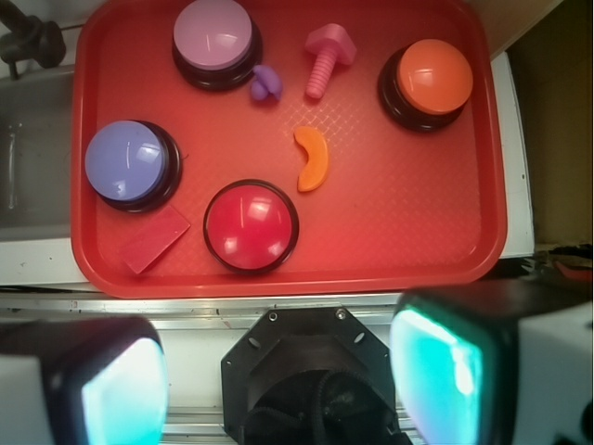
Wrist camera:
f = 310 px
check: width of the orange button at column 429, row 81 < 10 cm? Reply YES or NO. YES
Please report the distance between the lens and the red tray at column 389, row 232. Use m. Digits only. 0.292
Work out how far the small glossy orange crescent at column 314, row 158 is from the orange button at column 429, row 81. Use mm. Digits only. 123
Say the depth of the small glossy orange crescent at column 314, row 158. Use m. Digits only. 0.280
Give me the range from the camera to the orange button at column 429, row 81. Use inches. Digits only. 10.4
